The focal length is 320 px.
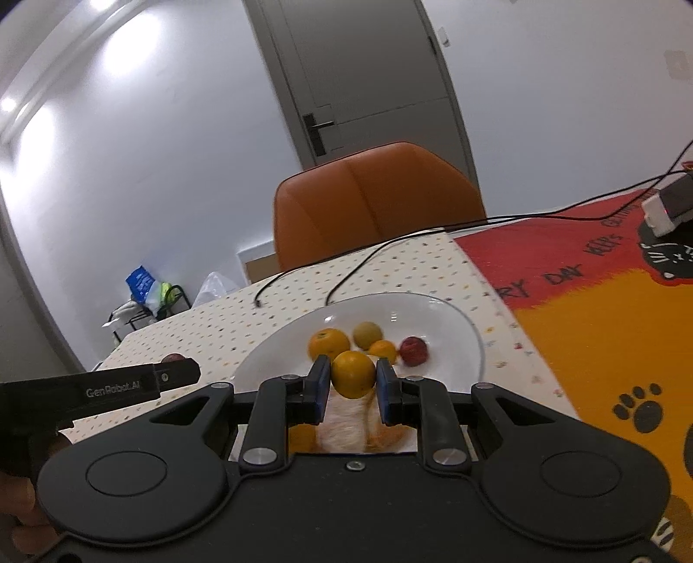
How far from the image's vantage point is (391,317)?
0.303 m

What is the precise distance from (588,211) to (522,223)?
0.121 m

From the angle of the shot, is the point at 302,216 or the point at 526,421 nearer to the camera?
the point at 526,421

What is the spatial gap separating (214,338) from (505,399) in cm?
44.1

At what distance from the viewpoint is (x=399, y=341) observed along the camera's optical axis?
0.948 feet

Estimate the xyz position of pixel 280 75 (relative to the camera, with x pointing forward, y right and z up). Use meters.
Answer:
(1.399, -0.396, 1.101)

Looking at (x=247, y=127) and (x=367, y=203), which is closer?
(x=367, y=203)

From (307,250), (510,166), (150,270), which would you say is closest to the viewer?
(307,250)

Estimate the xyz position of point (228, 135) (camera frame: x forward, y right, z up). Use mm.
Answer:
(1524, -691, 817)

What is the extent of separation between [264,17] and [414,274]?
174.4cm

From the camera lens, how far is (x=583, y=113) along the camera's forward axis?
2.017 ft

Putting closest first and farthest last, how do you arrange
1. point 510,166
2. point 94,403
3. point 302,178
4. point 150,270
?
point 94,403
point 302,178
point 510,166
point 150,270

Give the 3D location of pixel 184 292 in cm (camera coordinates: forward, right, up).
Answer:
(188.7, -111.2, -3.7)

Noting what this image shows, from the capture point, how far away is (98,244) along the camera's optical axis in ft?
5.643

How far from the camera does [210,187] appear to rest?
163.4 centimetres

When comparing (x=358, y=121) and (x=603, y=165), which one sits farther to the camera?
(x=358, y=121)

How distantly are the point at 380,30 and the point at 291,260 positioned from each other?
1.490 m

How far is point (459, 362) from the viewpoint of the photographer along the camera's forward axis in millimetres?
221

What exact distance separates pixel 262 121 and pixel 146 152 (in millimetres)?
759

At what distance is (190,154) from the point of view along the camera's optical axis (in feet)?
5.078

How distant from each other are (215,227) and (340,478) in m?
1.903

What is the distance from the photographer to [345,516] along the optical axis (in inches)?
1.65

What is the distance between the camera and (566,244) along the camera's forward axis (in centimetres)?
36.3
